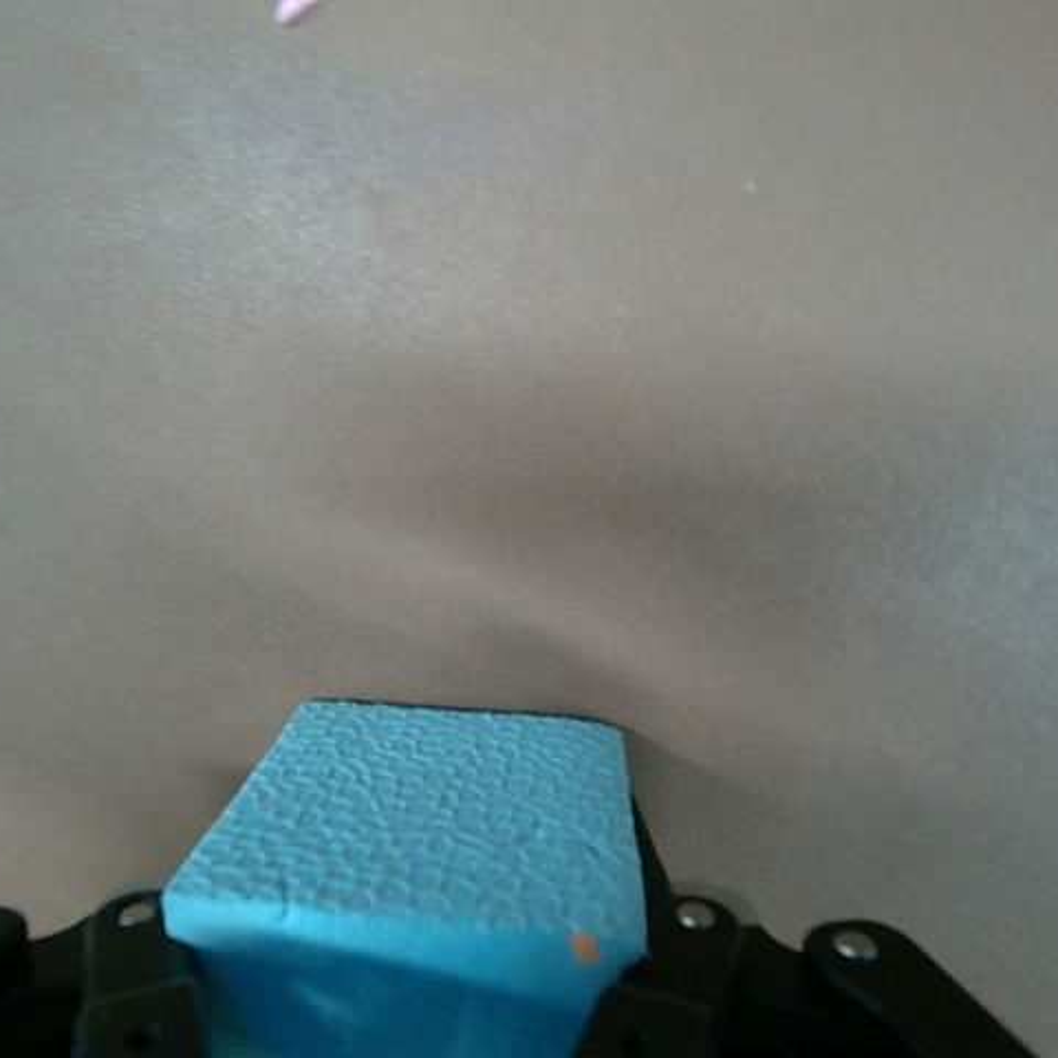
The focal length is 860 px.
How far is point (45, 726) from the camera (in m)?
0.166
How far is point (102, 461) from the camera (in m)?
0.153
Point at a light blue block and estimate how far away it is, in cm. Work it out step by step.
Pixel: (417, 882)
Opposite edges: (175, 879), (640, 879)
Size in the image = 640 - 175 = 465 px
Physical size ≈ 5.8 cm
Depth = focal length * physical size / size in the image = 860 * 5.8 / 465 = 10.7 cm
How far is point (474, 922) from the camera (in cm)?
9.8
